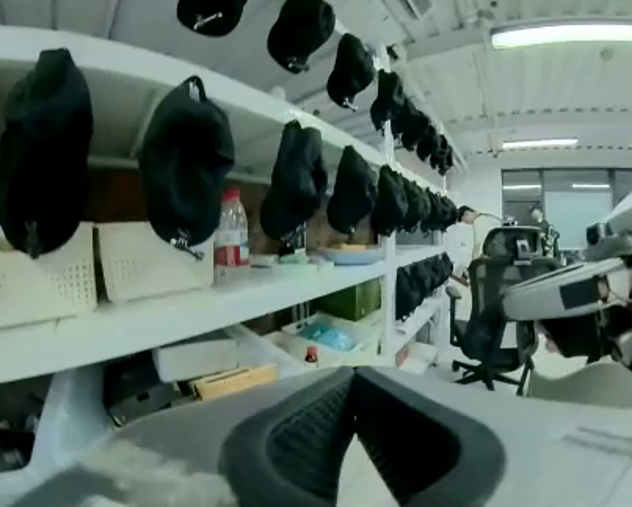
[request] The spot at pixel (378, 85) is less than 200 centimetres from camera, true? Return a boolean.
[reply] True
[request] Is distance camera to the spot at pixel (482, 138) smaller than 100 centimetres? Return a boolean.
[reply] False
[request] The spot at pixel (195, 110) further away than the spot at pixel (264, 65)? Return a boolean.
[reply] False
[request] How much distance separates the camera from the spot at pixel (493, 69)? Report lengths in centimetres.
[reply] About 154.9 centimetres from the camera.
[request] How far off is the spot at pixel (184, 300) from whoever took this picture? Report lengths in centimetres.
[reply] It's roughly 41.8 centimetres from the lens.
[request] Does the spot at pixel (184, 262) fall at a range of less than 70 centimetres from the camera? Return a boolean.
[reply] True
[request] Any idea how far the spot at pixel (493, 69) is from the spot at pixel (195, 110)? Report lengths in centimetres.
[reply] Best guess: 276.9 centimetres.
